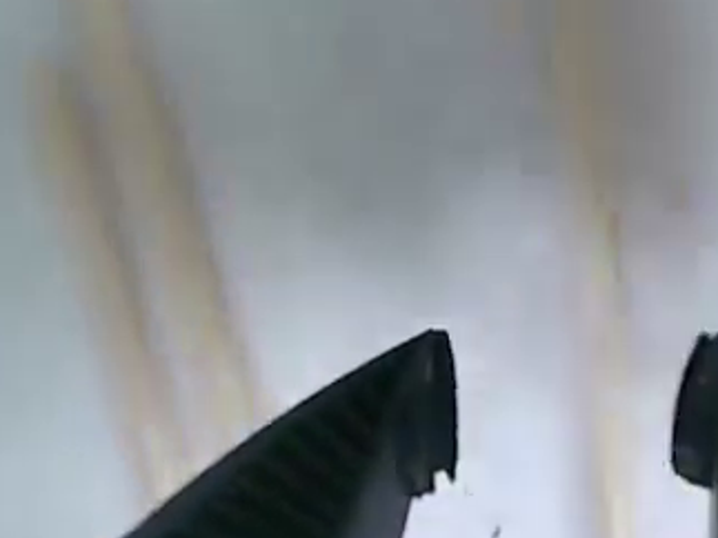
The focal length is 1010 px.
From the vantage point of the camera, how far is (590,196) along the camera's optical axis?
173mm

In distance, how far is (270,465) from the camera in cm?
11.0

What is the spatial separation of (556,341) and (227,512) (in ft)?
0.299

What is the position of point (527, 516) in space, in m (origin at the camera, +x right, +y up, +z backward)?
(0.031, -0.046, -0.188)

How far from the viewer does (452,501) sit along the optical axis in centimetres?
18.7

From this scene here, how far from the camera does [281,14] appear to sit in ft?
0.537

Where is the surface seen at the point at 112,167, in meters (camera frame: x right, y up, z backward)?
(-0.039, 0.016, -0.167)

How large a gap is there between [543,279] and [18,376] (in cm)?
8.9

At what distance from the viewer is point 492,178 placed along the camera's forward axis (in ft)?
0.563

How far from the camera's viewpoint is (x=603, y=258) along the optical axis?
176 mm

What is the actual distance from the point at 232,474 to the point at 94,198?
7.5cm

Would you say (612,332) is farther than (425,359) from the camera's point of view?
Yes

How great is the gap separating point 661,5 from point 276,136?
0.227ft

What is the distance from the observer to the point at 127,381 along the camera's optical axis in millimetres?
175

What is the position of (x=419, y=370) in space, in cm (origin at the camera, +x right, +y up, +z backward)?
(0.8, -1.3, -12.8)

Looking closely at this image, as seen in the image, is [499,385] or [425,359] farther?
[499,385]

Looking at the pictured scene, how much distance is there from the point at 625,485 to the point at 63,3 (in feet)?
0.420

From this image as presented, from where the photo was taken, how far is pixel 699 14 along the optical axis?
0.547 ft

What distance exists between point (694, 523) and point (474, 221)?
0.237 ft

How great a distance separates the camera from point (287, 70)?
166 millimetres
